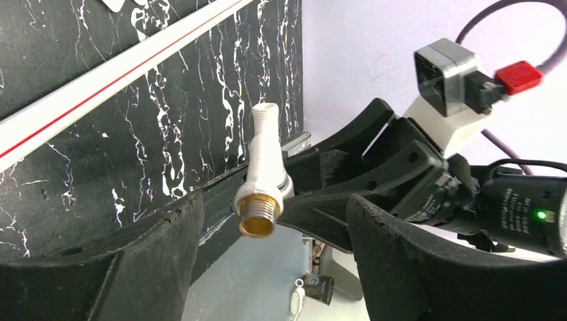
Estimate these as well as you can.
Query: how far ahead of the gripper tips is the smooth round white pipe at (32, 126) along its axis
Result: about 5.9 centimetres
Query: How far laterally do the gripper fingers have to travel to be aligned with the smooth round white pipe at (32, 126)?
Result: 16.2 centimetres to the left
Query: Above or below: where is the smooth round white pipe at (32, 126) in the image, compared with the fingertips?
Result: above
